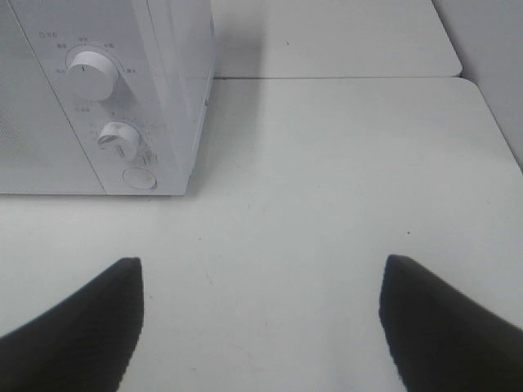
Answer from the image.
Q1. Set the gripper width for the round recessed button at pixel (136, 177): how wide is it, in m? Digits only.
A1. 0.036

Q2. Estimate the camera's range to the round recessed button at pixel (136, 177). [m] Digits only.
A2. 0.445

